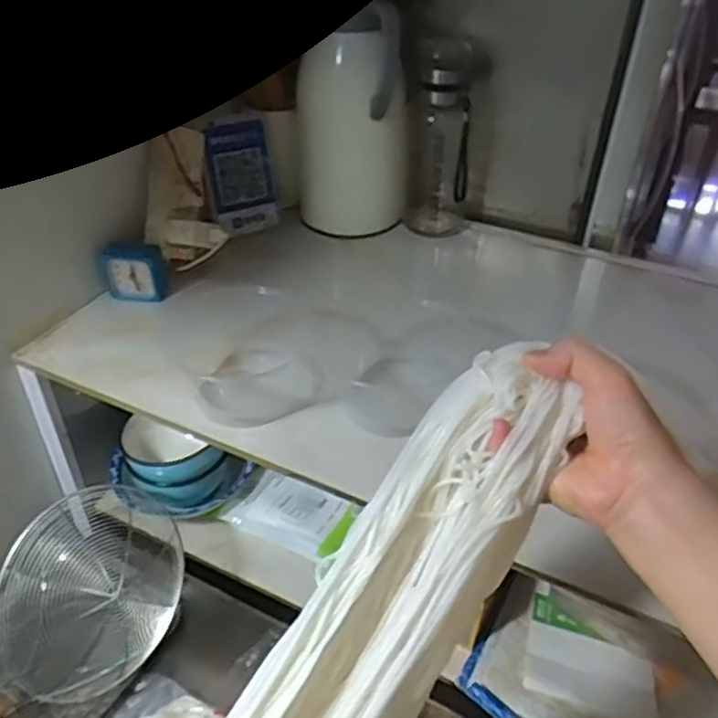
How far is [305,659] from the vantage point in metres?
0.358

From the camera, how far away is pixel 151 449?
0.818 metres

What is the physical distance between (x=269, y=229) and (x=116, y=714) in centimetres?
57.5

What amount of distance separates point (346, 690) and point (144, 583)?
17.77 inches

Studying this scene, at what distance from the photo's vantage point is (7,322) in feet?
2.563

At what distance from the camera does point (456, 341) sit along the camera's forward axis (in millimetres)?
652

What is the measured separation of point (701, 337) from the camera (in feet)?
2.581

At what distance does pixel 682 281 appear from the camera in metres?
0.772

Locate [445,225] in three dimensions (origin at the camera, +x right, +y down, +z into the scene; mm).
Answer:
(114, -176, 897)

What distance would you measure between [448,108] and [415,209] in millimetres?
133

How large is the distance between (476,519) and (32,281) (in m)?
0.627

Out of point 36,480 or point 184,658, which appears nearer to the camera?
point 184,658

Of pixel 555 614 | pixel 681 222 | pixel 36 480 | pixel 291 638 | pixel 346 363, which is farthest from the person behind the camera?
pixel 681 222

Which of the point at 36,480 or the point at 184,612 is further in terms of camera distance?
the point at 36,480

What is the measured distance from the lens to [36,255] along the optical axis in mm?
772

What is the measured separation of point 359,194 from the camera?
2.755 ft

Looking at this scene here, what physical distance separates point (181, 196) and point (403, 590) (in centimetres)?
53.2

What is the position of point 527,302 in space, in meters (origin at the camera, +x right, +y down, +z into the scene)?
(0.232, -0.077, 0.938)

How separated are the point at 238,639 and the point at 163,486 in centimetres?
19.2

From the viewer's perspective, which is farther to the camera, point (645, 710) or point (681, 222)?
point (681, 222)

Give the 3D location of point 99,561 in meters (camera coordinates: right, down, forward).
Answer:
(-0.290, 0.226, 0.762)

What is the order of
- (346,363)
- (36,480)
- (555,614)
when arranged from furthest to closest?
(36,480) > (555,614) > (346,363)

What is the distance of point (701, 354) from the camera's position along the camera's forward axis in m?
0.789
